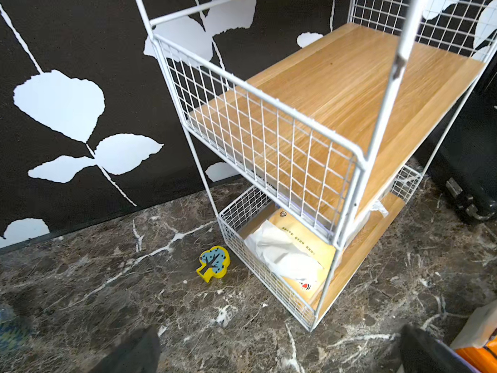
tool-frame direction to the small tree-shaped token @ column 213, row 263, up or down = Down
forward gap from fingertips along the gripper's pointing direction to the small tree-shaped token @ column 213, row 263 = 24.8 cm
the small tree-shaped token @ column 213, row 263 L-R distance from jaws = Left: 11.5 cm
